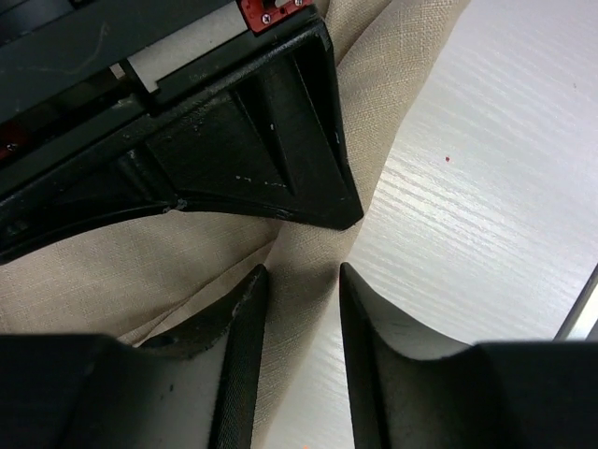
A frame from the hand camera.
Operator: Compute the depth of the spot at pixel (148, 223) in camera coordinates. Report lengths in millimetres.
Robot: 169 millimetres
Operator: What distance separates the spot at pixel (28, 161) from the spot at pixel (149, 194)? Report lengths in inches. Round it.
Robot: 1 inch
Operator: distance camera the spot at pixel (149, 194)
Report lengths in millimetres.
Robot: 98 millimetres
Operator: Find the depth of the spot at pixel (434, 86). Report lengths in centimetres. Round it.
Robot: 17 centimetres
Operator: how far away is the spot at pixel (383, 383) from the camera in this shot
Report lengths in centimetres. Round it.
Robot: 7 centimetres
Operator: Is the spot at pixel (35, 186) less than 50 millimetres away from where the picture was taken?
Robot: no
